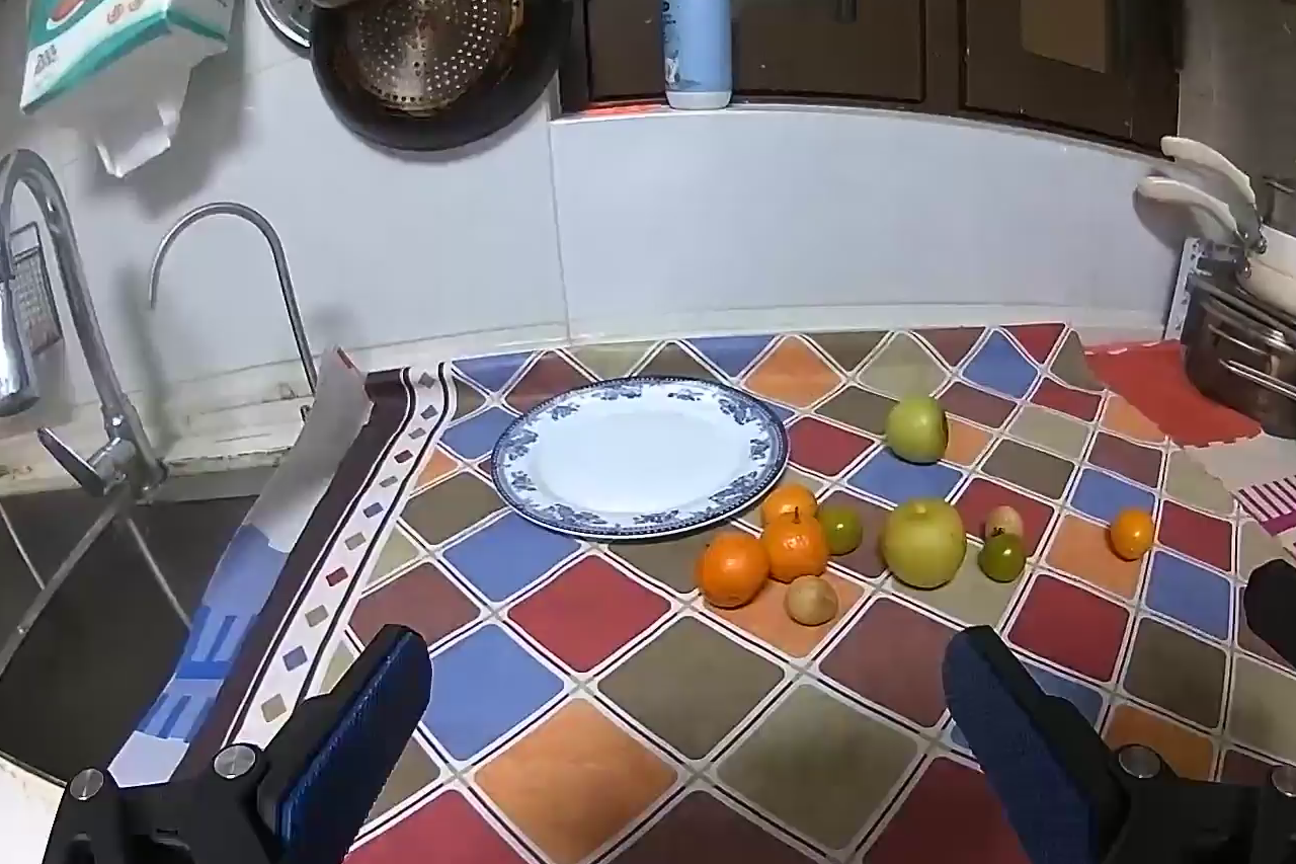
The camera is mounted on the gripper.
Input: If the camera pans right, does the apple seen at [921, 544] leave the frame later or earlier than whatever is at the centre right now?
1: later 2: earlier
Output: 1
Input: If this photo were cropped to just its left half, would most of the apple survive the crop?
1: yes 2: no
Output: 2
